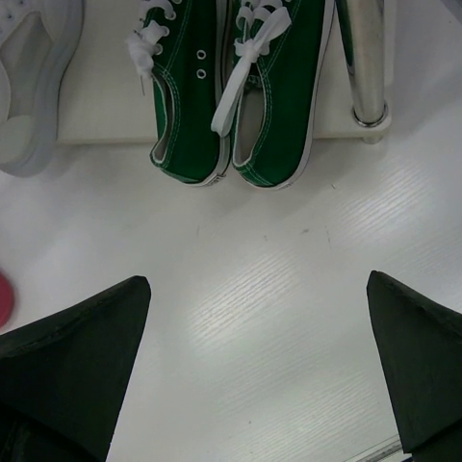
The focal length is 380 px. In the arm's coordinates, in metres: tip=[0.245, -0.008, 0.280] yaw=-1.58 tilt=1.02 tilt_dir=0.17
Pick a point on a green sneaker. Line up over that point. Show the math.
Green sneaker: at (267, 105)
Spot straight below the gripper: (340, 280)
Error right in the picture: about -0.037 m
Error up in the picture: about 0.140 m
Picture right, in the arm's axes = (cos(yaw), sin(yaw)) = (cos(-1.58), sin(-1.58)) = (-0.009, -1.000)
Picture up, in the arm's axes = (-sin(yaw), cos(yaw)) = (1.000, -0.009)
Move = error right * picture right + error up * picture up = -0.037 * (-0.009, -1.000) + 0.140 * (1.000, -0.009) = (0.140, 0.036) m
Target = tip + move = (0.245, -0.008) + (0.140, 0.036) = (0.385, 0.028) m
Distance to move = sqrt(0.140^2 + 0.036^2) = 0.145 m
Lined up to begin with (within 0.02 m)? 0.145 >= 0.02, so no
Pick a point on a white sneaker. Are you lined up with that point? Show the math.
White sneaker: at (23, 47)
Spot straight below the gripper: (340, 280)
Error right in the picture: about -0.284 m
Error up in the picture: about 0.233 m
Picture right, in the arm's axes = (cos(yaw), sin(yaw)) = (cos(-1.58), sin(-1.58)) = (-0.009, -1.000)
Picture up, in the arm's axes = (-sin(yaw), cos(yaw)) = (1.000, -0.009)
Move = error right * picture right + error up * picture up = -0.284 * (-0.009, -1.000) + 0.233 * (1.000, -0.009) = (0.236, 0.282) m
Target = tip + move = (0.245, -0.008) + (0.236, 0.282) = (0.481, 0.274) m
Distance to move = sqrt(0.236^2 + 0.282^2) = 0.368 m
Lined up (within 0.02 m)? 0.368 >= 0.02, so no
